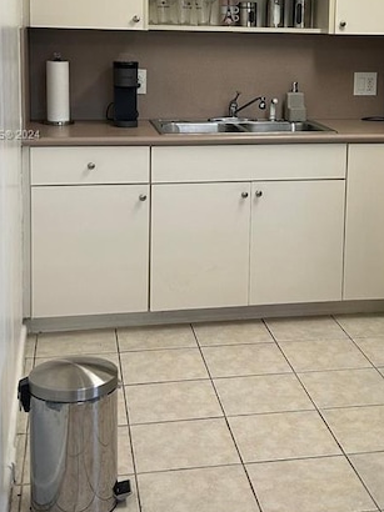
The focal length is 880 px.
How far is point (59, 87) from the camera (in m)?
4.156
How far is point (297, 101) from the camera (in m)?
4.582
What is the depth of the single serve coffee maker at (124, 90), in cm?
423.4
